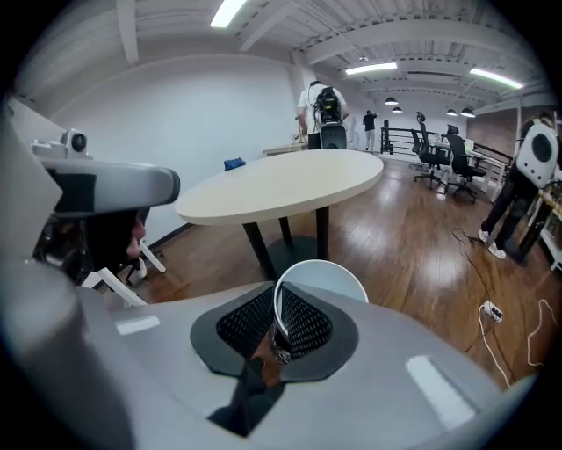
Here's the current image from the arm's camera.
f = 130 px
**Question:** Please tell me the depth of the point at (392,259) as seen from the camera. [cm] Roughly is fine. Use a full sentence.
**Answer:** In this image, the depth of the point at (392,259) is roughly 80 centimetres.

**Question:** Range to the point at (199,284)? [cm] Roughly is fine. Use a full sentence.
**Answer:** From where the picture was taken, the point at (199,284) is about 95 centimetres away.

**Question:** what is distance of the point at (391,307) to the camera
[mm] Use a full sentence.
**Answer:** The distance between the lens and the point at (391,307) is 555 millimetres.

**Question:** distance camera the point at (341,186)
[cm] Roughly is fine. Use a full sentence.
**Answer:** Measured from the camera, the point at (341,186) is 26 centimetres away.

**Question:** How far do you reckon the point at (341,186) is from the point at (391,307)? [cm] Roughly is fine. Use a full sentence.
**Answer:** As the crow flies, the point at (341,186) to the point at (391,307) is 82 centimetres.

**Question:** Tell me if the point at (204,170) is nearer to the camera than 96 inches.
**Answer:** Yes.

